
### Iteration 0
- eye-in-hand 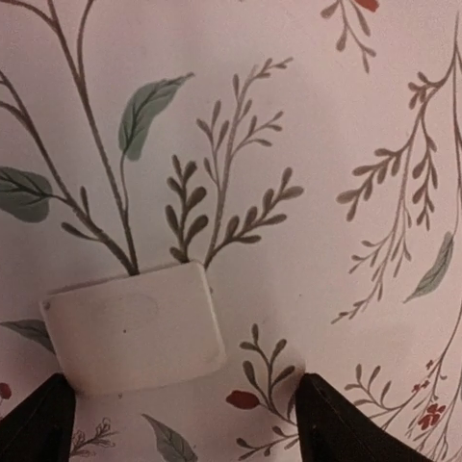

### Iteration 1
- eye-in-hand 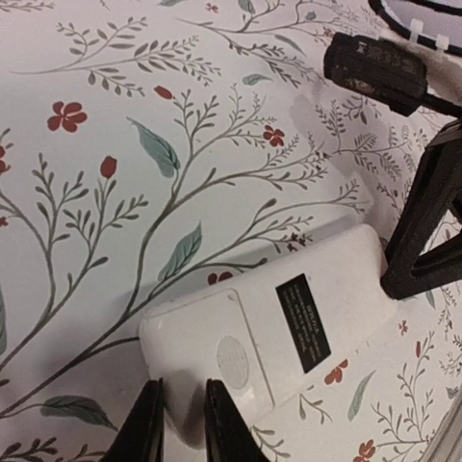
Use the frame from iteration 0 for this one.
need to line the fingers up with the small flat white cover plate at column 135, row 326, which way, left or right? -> left
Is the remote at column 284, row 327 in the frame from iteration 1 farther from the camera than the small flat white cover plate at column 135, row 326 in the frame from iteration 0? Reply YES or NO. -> YES
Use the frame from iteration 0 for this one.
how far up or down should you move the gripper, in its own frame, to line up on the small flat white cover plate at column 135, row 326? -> 2cm up
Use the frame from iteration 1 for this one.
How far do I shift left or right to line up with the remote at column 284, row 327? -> 4cm to the right
